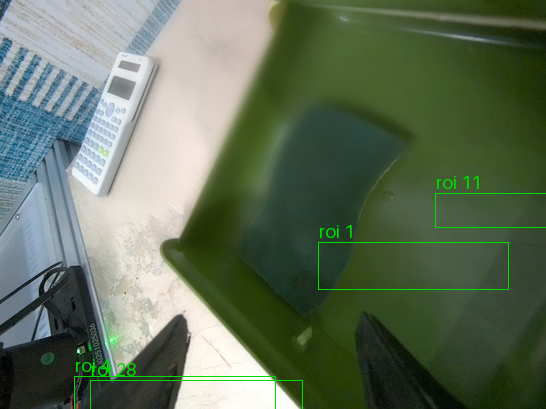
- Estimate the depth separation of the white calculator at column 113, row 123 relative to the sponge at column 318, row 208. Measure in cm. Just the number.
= 12.9
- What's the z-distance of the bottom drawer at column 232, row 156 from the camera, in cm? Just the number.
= 16.7
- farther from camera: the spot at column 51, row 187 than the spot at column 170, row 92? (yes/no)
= Yes.
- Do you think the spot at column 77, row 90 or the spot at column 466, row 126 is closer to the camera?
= spot at column 466, row 126
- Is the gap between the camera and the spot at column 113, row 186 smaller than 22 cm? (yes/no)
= No.
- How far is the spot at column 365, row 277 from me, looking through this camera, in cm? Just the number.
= 14.6
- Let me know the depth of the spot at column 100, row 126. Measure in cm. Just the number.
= 29.6
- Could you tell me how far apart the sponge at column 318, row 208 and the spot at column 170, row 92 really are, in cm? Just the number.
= 22.6
